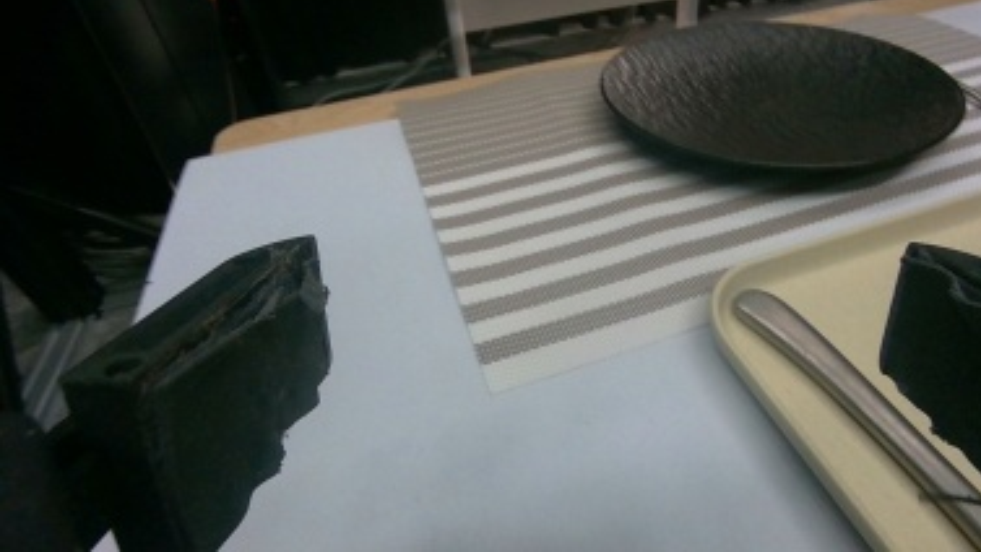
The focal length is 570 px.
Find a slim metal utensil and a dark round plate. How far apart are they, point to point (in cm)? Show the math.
Slim metal utensil: at (763, 311), depth ≈ 22.0 cm
Dark round plate: at (768, 95), depth ≈ 36.3 cm
Gap in the image plane ≈ 13.4 cm
Depth gap = 36.3 - 22.0 = 14.3 cm
Straight-line distance = sqrt(gap in the image plane^2 + depth gap^2) = sqrt(13.4^2 + 14.3^2) = 19.6 cm
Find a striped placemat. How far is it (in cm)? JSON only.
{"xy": [591, 235], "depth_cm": 27.5}
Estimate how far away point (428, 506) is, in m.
0.175
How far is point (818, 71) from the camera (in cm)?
37.9
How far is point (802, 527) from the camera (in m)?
0.164
